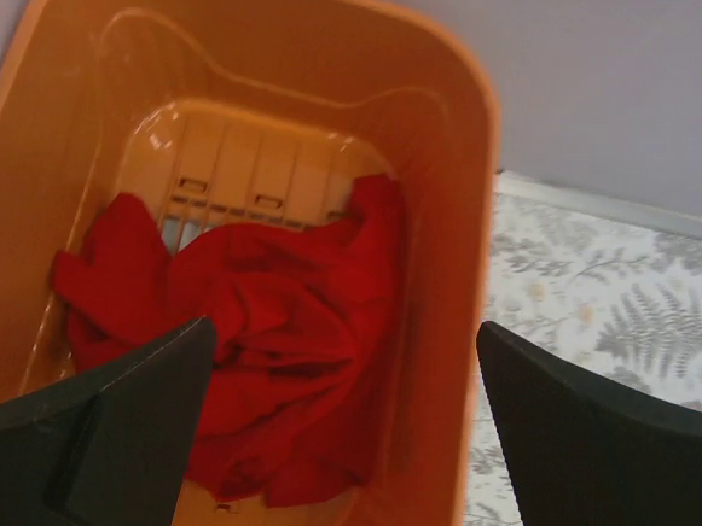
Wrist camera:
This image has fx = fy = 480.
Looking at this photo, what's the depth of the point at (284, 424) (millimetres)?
approximately 298 mm

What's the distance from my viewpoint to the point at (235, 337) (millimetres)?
approximately 290 mm

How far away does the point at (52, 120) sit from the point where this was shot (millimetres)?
approximately 287 mm

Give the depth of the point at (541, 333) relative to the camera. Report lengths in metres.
approximately 0.461 m

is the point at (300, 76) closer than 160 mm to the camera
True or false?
false

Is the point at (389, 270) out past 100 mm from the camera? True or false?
true

